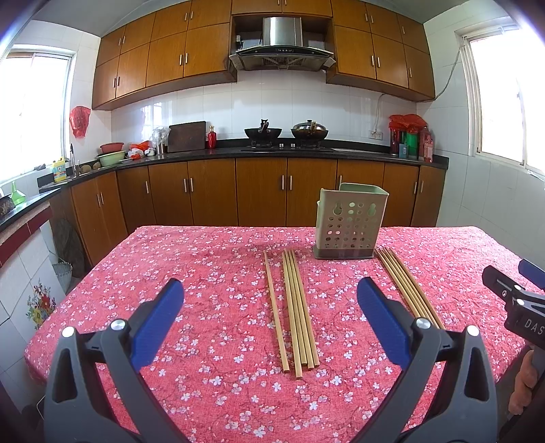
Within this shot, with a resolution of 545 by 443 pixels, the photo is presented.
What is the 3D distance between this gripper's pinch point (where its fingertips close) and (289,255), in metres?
0.293

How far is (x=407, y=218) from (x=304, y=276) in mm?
1766

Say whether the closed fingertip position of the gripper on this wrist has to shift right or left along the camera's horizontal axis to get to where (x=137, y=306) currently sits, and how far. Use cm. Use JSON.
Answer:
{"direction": "left", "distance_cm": 21.2}

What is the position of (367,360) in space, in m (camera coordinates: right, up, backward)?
(0.116, -0.165, -0.193)

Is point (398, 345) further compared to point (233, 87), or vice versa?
point (233, 87)

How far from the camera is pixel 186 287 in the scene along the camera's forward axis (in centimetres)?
32.2

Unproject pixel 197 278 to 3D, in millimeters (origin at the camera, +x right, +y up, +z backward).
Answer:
(-130, -98, -347)

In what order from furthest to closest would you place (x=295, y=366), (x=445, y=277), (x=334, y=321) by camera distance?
(x=445, y=277) > (x=334, y=321) > (x=295, y=366)

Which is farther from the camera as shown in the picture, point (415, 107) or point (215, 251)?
point (415, 107)

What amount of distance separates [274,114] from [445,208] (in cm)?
193.4

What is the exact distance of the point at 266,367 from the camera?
19.6 centimetres

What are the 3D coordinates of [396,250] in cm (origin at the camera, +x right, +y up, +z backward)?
(30.1, -6.7, -43.5)

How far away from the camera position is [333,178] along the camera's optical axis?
1.532 m

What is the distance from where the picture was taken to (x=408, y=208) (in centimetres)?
160.7

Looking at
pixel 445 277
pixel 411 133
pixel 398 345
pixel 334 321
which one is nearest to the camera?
pixel 398 345

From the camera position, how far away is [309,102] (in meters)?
1.811

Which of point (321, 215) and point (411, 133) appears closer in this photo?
point (321, 215)

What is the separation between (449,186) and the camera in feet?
4.650

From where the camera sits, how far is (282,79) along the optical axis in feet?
5.664

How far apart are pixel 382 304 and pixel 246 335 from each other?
0.210 m

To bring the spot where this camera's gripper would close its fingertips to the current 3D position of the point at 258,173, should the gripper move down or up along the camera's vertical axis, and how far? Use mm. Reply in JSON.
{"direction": "up", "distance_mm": 397}

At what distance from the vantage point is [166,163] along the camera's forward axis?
1488 millimetres

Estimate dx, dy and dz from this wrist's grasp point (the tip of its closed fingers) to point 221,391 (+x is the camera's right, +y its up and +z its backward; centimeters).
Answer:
(-5.1, -14.2, -3.1)

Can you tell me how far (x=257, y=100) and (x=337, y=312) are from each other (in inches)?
80.76

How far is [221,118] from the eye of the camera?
1.881m

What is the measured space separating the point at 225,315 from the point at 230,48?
1.952m

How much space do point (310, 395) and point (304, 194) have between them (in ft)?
4.905
